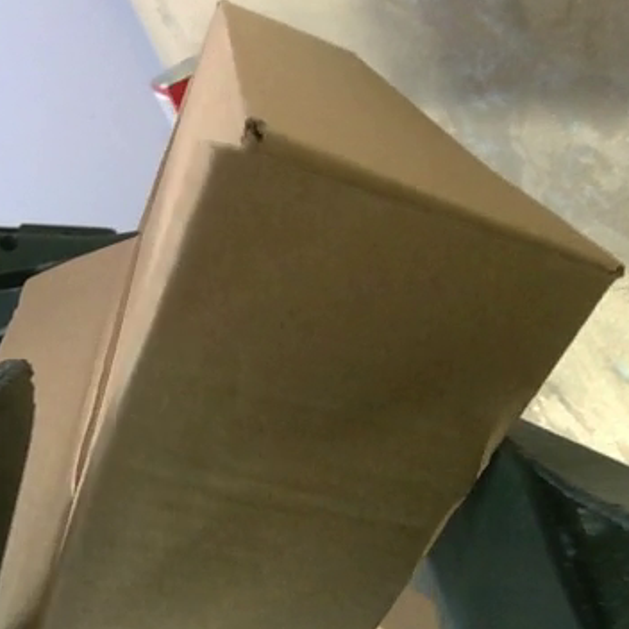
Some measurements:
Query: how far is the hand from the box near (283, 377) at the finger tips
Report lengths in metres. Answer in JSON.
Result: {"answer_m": 0.066}
